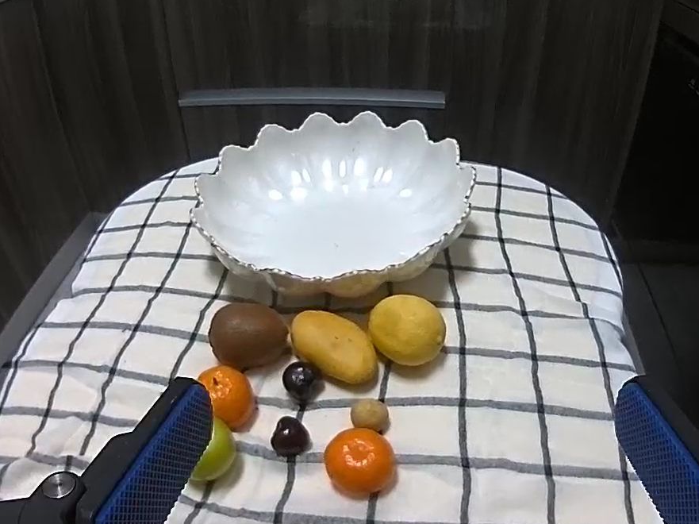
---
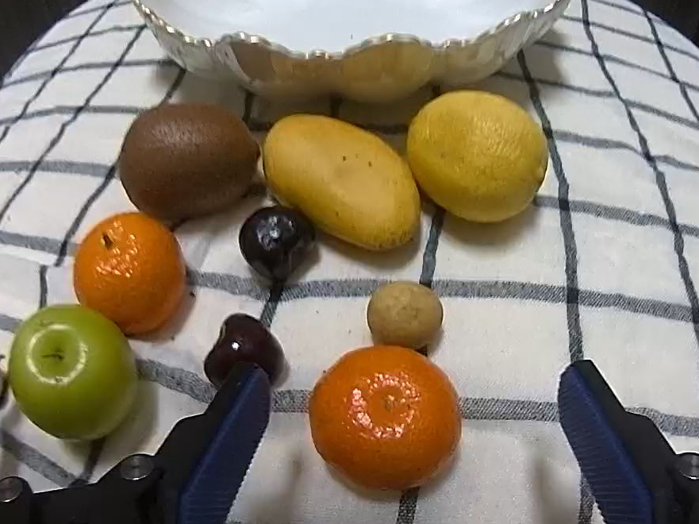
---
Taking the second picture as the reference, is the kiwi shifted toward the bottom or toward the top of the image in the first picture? toward the bottom
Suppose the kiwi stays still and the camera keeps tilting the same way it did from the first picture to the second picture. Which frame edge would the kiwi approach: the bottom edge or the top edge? the top edge
